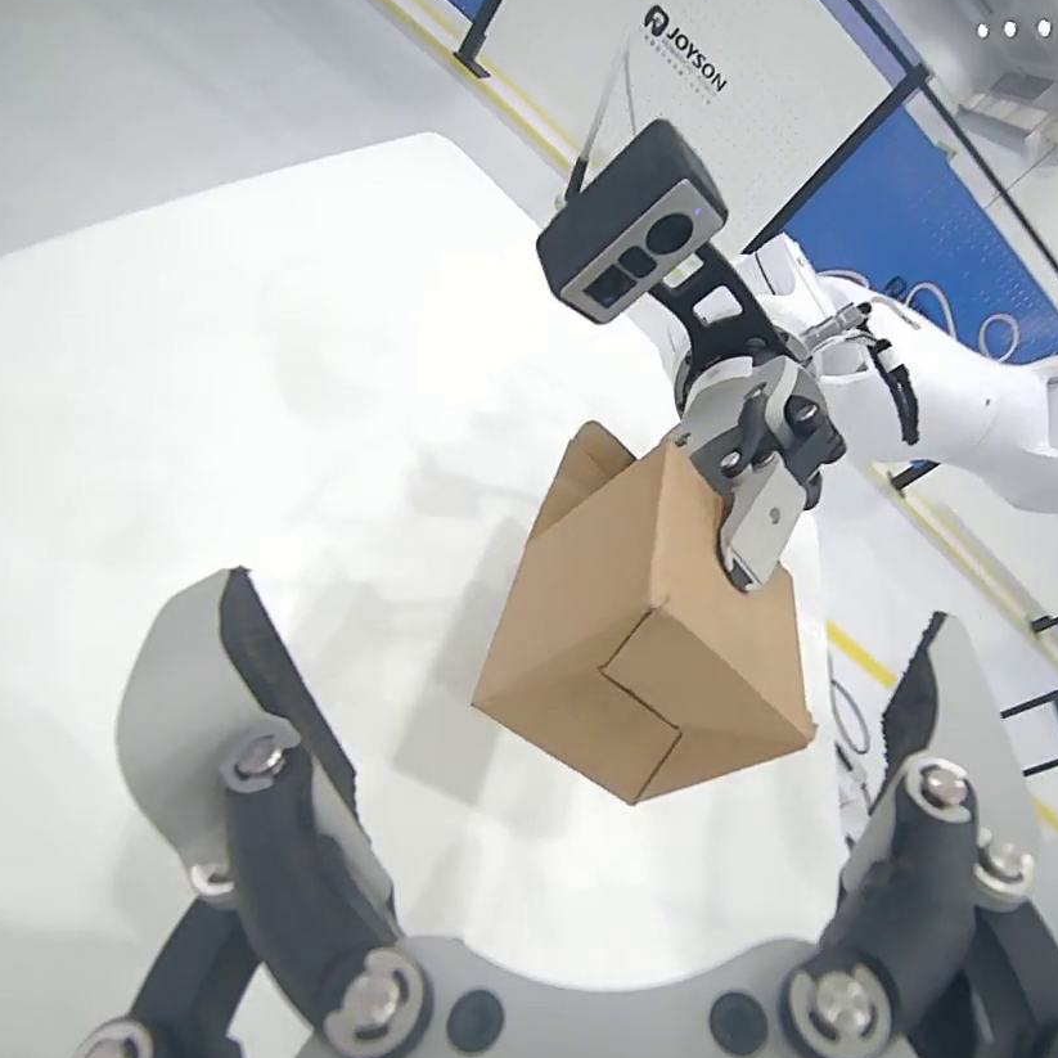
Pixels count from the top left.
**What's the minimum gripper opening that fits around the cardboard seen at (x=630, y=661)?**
10.2 centimetres

